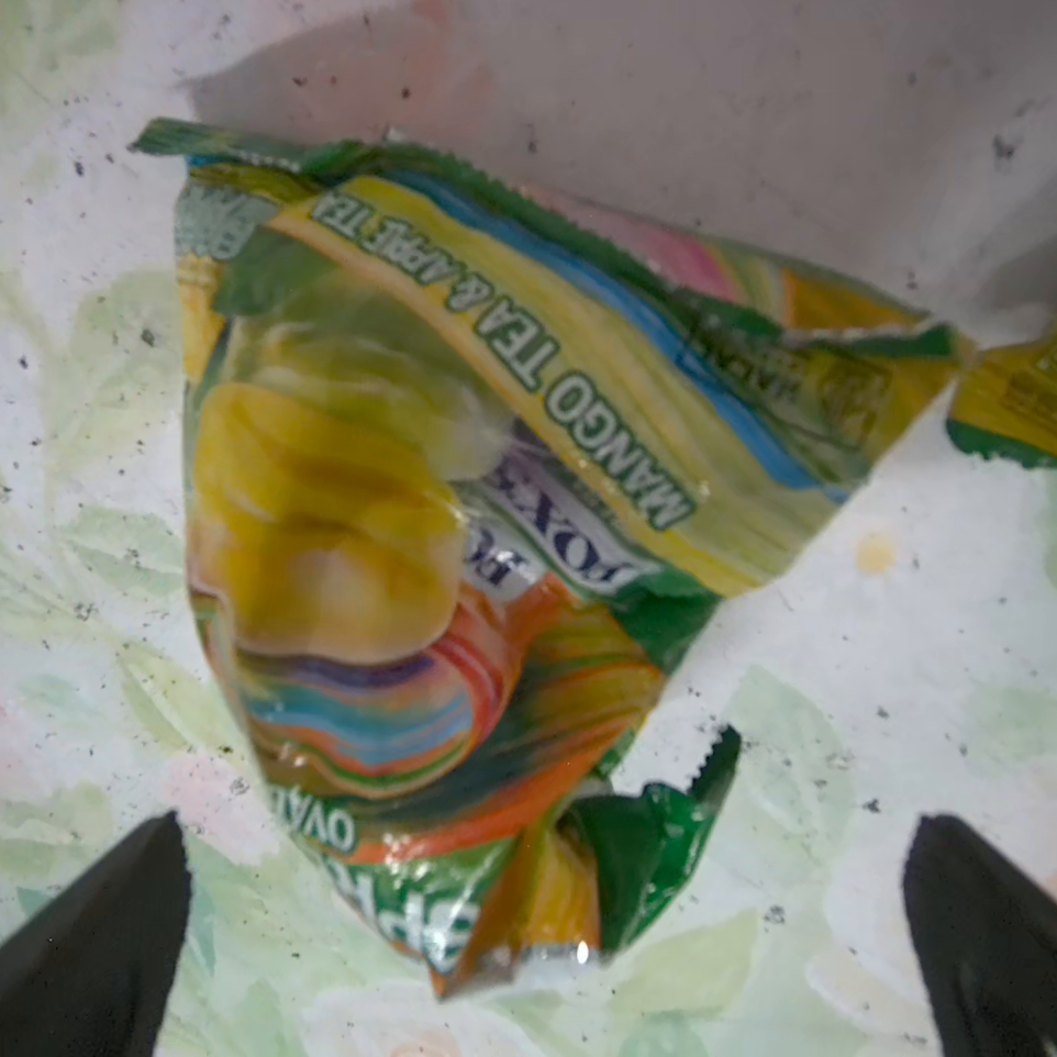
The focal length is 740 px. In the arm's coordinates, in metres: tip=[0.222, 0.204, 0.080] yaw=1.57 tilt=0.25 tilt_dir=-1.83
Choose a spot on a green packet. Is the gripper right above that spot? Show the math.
Green packet: pixel (542, 413)
Where the gripper would land: (539, 860)
Error right in the image ≈ -0.002 m
Error up in the image ≈ 0.053 m
Image right, in the arm's axes = (cos(yaw), sin(yaw)) = (cos(1.57), sin(1.57)) = (0.001, 1.000)
Image up, in the arm's axes = (-sin(yaw), cos(yaw)) = (-1.000, 0.001)
Move = error right * image right + error up * image up = -0.002 * (0.001, 1.000) + 0.053 * (-1.000, 0.001) = (-0.053, -0.002) m
Goal = tip + move = (0.222, 0.204) + (-0.053, -0.002) = (0.169, 0.202) m
Length of the move = sqrt((-0.053)^2 + (-0.002)^2) = 0.053 m
Lined up (within 0.02 m)? 0.053 >= 0.02, so no
